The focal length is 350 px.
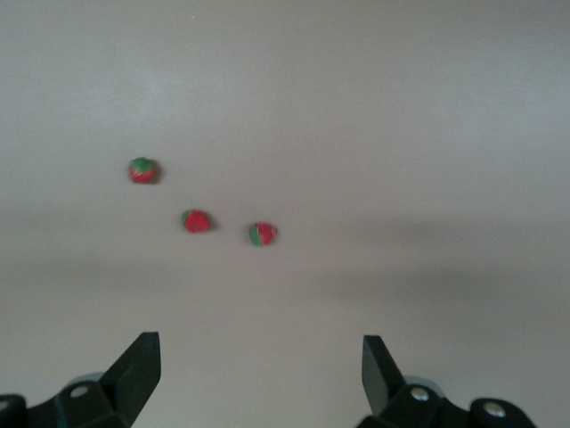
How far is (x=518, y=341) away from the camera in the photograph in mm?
500

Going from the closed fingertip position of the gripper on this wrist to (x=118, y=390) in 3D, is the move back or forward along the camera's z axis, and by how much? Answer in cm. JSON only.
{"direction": "back", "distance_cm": 5.0}

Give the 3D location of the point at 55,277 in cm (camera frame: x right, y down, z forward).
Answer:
(-33.6, 9.0, 49.5)

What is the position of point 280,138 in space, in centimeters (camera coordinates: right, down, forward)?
(-0.9, -10.0, 44.9)

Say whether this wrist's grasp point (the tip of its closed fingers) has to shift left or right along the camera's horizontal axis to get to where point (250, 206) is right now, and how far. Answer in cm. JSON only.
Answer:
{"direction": "left", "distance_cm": 3.9}

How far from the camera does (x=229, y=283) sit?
19.37 inches

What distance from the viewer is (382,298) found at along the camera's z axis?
1.613 ft

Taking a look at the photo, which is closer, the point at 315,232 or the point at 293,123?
the point at 293,123

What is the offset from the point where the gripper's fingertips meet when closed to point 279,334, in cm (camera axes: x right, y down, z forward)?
(-0.1, 11.6, 34.3)

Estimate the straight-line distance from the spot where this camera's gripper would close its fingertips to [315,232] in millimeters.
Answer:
316

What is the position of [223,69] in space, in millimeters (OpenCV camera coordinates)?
(-80, -183, 433)

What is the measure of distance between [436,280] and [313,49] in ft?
1.16

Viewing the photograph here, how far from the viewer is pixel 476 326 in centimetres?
49.7

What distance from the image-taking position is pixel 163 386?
0.53 meters

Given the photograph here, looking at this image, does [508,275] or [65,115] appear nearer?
[65,115]

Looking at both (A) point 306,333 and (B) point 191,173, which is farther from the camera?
(A) point 306,333

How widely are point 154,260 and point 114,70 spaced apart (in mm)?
256

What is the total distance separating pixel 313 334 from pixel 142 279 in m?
0.26

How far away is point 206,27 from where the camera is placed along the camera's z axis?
0.42m

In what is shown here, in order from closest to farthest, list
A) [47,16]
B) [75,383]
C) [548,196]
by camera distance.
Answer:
[75,383]
[47,16]
[548,196]

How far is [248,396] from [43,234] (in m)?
0.38

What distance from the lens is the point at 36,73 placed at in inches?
17.27

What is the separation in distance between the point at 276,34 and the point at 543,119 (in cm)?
35.7

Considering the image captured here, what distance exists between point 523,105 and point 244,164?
365 millimetres

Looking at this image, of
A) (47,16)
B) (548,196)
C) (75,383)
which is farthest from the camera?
(548,196)

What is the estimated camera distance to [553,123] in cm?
43.8

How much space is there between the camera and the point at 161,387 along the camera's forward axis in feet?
1.73
